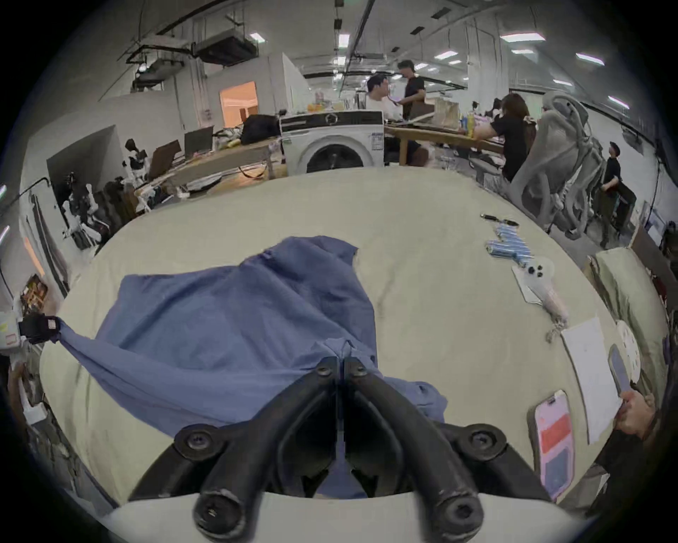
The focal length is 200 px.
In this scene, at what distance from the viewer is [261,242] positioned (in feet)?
1.335

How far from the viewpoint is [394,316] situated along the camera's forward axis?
0.253 metres

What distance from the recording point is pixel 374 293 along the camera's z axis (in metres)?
0.283

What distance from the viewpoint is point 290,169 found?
1.069 meters

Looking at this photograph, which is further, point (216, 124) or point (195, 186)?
point (216, 124)

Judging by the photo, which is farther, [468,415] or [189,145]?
[189,145]

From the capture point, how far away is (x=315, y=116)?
86.9 centimetres

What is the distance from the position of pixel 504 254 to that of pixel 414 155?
170.0 cm

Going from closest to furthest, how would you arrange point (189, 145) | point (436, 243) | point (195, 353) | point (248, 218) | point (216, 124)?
point (195, 353) < point (436, 243) < point (248, 218) < point (189, 145) < point (216, 124)

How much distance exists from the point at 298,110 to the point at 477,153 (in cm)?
353.2

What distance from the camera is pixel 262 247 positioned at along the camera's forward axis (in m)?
0.393

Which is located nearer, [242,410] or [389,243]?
[242,410]

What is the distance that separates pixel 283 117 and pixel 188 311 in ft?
3.613

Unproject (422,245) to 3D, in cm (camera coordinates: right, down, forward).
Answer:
(15.8, -4.9, 35.9)

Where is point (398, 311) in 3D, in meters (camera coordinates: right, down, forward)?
(0.079, 0.053, 0.258)

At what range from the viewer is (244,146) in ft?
2.801

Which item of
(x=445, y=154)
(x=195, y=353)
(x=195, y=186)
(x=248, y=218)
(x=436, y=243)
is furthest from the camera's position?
(x=445, y=154)

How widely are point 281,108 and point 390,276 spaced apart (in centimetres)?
611.3

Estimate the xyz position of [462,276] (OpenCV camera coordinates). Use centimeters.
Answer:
(20.7, 0.7, 29.4)

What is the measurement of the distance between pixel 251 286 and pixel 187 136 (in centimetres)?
143.0

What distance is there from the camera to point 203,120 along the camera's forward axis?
11.655 feet

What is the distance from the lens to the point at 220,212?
0.580m

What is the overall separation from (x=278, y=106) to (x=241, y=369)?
6214mm
